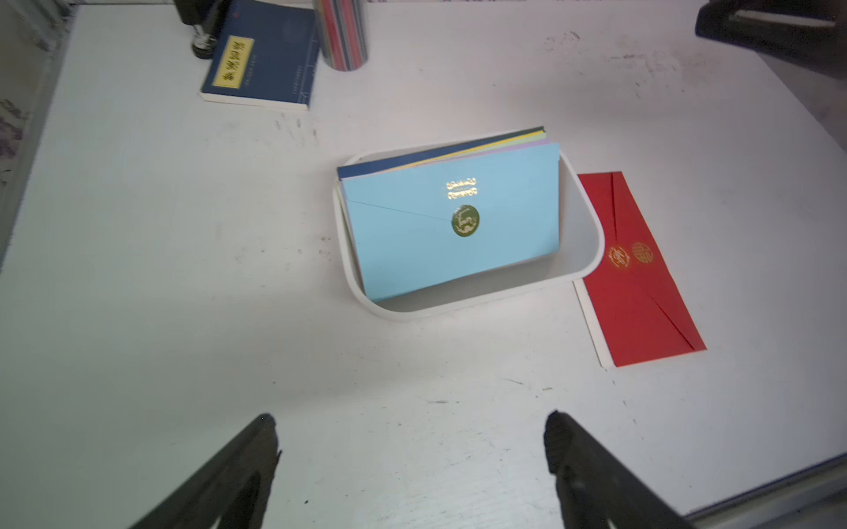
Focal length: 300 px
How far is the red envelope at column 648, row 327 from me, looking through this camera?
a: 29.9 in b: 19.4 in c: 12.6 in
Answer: c
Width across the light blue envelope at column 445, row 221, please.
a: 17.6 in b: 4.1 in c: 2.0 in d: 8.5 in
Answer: b
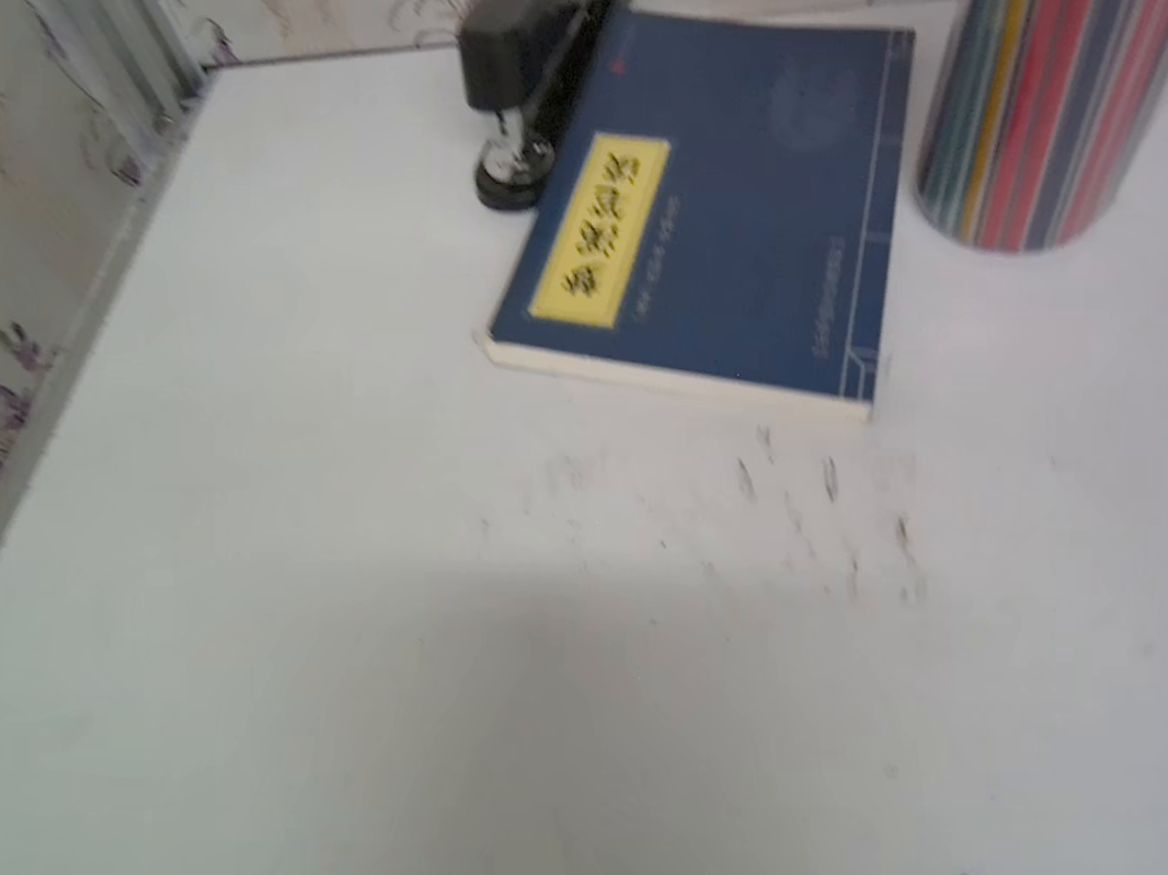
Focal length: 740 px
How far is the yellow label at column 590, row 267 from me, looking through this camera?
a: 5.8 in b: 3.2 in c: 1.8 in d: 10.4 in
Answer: d
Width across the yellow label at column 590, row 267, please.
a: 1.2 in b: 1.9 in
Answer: a
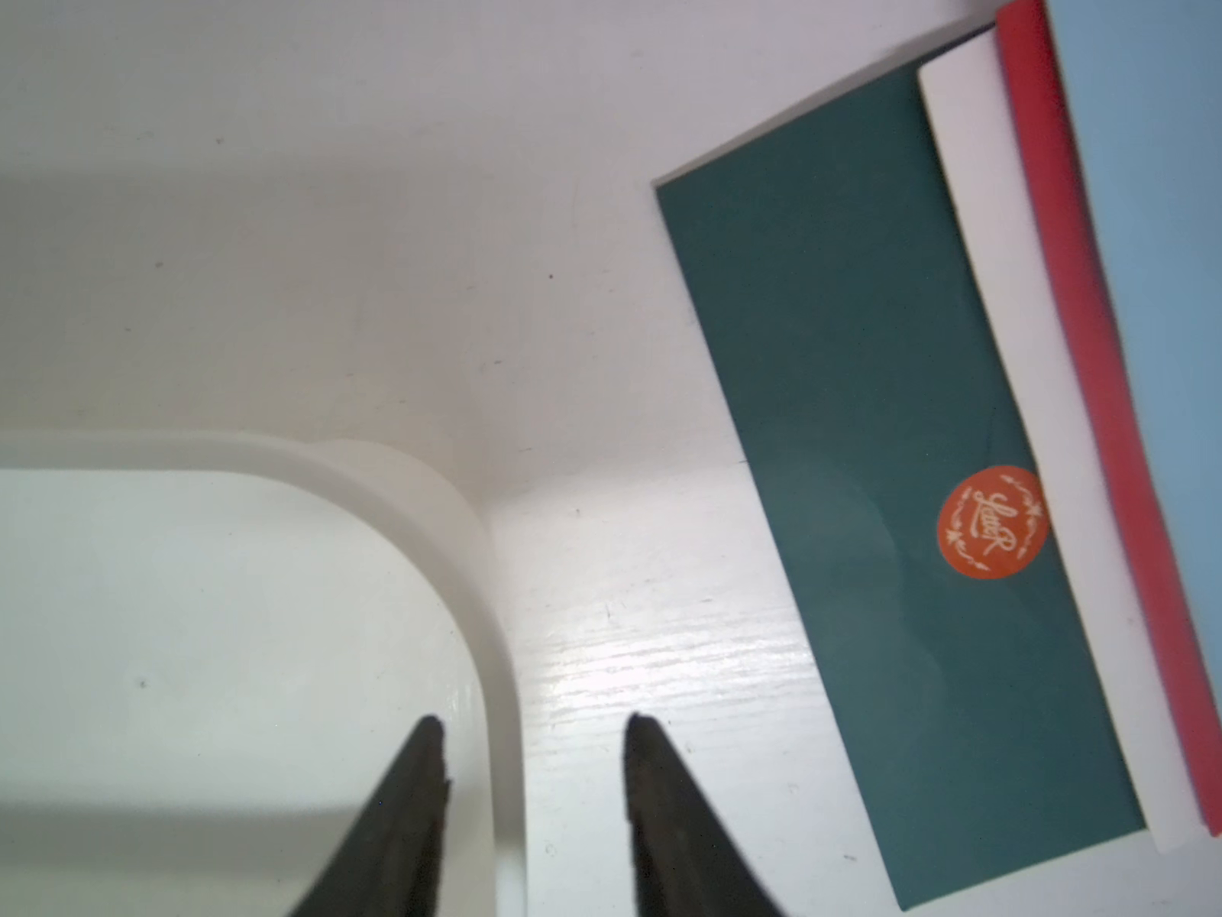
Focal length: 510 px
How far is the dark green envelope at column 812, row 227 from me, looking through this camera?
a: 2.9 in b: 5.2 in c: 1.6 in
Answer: b
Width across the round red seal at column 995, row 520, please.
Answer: 1.1 in
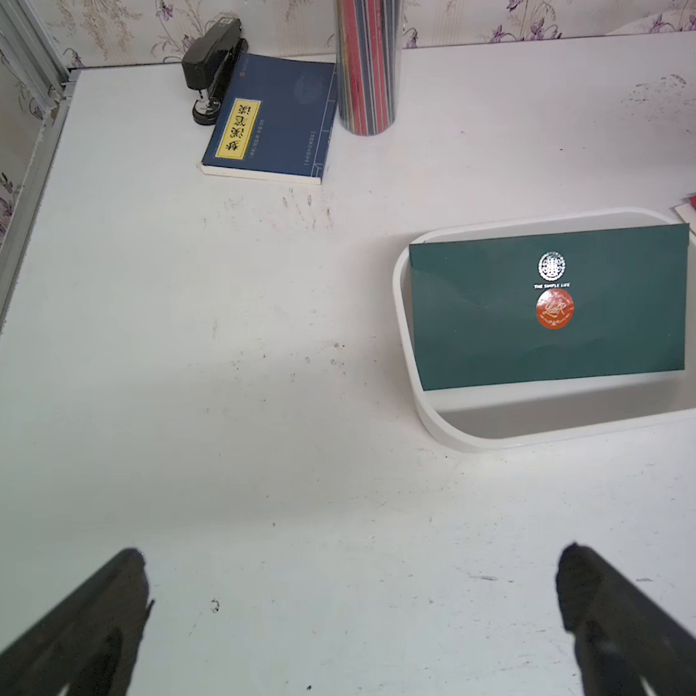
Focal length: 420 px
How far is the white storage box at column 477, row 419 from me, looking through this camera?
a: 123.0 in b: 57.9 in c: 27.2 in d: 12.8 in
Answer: d
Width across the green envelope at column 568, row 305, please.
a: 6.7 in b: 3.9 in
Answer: b
